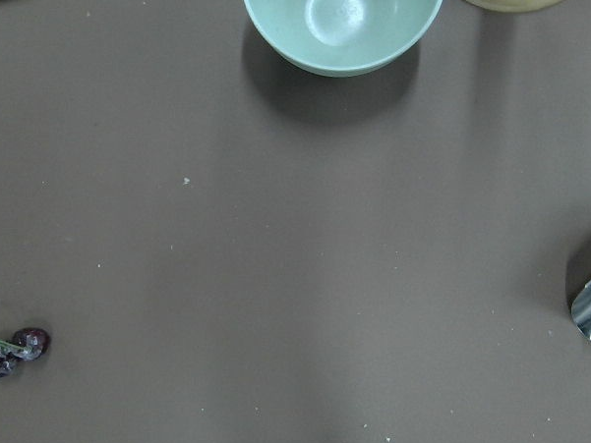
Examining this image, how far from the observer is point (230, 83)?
13.94 inches

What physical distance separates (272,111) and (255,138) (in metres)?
0.025

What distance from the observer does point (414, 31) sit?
299mm

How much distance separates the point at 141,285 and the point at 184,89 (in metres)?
0.156

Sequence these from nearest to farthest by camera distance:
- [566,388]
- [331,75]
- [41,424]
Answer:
[331,75]
[566,388]
[41,424]

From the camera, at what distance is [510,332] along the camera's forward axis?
13.12 inches

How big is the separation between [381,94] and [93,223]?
0.800ft

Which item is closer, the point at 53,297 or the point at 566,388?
the point at 566,388

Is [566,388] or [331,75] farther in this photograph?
[566,388]

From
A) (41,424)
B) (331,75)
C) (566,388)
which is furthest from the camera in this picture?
(41,424)

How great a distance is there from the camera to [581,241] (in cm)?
33.2

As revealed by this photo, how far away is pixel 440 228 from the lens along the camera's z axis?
340 millimetres

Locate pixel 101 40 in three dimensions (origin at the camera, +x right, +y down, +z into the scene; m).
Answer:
(-0.154, -0.144, 0.363)

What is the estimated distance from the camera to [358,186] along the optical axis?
34.5 centimetres

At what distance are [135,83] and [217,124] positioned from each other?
74 mm

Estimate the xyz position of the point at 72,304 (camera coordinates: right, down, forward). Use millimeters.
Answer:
(-174, 65, 356)

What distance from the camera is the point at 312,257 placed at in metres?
0.345

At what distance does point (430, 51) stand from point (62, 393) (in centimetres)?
38.7

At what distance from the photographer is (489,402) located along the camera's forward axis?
0.333 meters

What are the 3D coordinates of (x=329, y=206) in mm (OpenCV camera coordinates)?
(26, -11, 346)

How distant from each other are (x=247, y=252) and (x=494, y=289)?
0.611ft

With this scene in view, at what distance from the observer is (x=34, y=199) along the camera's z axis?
1.186 ft
